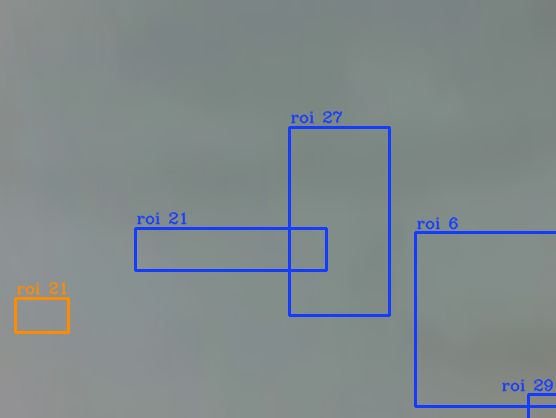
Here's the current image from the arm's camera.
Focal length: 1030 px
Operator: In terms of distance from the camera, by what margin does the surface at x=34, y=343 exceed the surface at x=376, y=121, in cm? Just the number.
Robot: 9.8
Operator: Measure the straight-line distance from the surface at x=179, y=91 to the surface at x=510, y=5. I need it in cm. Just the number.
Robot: 17.2
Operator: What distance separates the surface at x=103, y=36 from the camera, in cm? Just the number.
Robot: 51.8
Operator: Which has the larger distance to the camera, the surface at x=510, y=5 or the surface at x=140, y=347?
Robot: surface at x=140, y=347
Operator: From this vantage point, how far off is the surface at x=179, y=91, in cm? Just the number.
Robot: 53.1
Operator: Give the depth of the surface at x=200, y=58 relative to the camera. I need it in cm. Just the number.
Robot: 52.1
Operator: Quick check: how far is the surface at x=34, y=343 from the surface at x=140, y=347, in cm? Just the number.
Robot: 6.1
